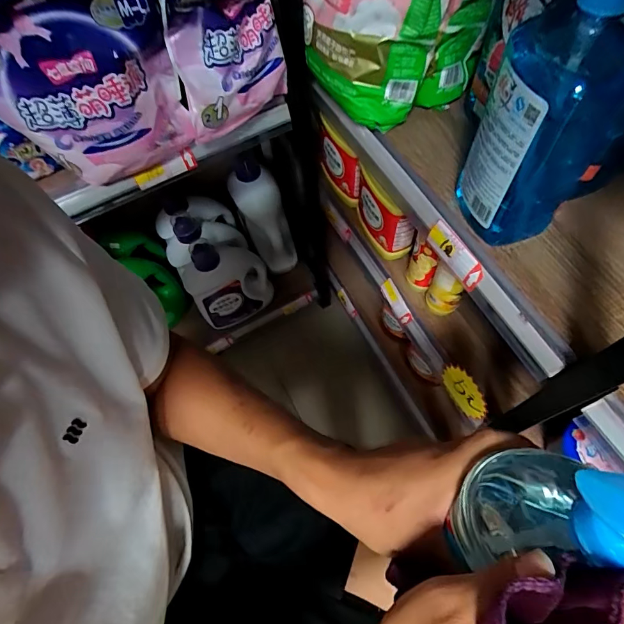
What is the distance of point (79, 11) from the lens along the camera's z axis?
0.413 m

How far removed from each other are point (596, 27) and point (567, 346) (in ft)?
0.922

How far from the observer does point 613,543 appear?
20.0 cm

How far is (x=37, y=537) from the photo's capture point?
0.244 m

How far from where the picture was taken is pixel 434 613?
0.216 meters

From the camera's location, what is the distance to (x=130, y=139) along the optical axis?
0.529 meters

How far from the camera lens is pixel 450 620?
21.1 centimetres

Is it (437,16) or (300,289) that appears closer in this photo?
(437,16)

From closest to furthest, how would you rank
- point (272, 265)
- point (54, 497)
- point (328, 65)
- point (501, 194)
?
point (54, 497) → point (501, 194) → point (328, 65) → point (272, 265)

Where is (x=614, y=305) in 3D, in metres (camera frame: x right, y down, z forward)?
(0.329, -0.007, 0.438)

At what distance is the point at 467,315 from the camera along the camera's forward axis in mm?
696

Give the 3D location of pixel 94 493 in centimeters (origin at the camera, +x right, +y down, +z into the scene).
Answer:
(-15.4, 12.9, 28.5)

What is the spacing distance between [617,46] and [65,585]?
0.556 meters

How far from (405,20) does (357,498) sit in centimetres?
49.5

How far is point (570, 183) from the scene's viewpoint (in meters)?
0.399

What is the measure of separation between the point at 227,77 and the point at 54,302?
41.6cm

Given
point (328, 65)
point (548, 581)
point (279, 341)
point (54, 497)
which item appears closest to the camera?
point (548, 581)

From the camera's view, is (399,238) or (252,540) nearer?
(252,540)

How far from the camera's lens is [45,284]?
0.221 meters

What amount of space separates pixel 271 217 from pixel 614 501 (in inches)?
36.12

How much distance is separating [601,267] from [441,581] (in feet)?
1.300

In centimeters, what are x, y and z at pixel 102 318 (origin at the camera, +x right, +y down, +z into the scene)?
(-13.6, 0.4, 26.1)
